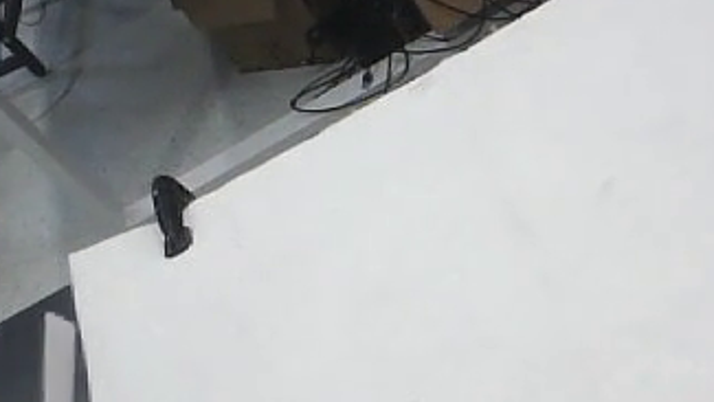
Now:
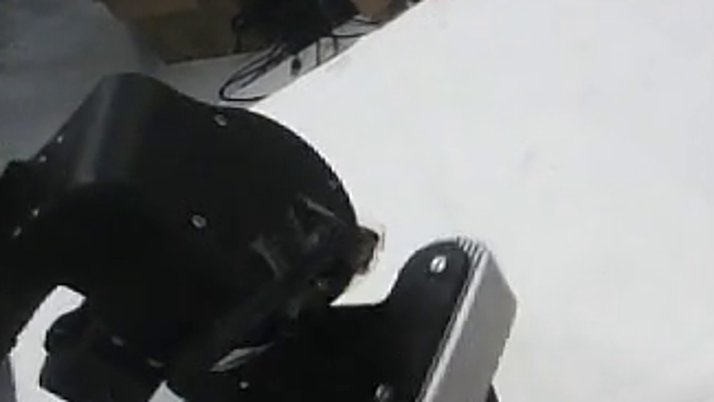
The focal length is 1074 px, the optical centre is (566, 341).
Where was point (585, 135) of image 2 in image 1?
[667, 165]
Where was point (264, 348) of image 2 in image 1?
moved
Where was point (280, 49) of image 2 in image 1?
[352, 62]
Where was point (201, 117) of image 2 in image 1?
moved
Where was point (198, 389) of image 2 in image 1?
moved
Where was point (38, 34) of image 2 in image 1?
[118, 39]
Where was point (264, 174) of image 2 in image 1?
moved
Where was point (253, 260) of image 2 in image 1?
moved
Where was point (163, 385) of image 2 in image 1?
moved
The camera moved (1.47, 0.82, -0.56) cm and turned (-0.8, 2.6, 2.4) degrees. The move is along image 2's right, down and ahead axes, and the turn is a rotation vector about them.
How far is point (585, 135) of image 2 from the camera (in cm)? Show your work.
Match in image 1: (667, 165)
Lens distortion: small
Corrected for the turn = (667, 165) rotated by (0.8, -2.6, -2.4) degrees = (610, 147)
Disparity in x = 610 - 585 = 25 px
Pixels from centre = 610 - 566 = 44 px
Depth = (focal length × move right - pixels from centre × move ahead) / disparity = (1074 × 1.47 - 44 × (-0.56)) / 25 = (1578.78 - (-24.64)) / 25 = 1603.42 / 25 = 64.1 cm
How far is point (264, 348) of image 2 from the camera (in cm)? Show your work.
Match in image 1: it moved, so can't triangulate
Depth ≈ 30.1 cm
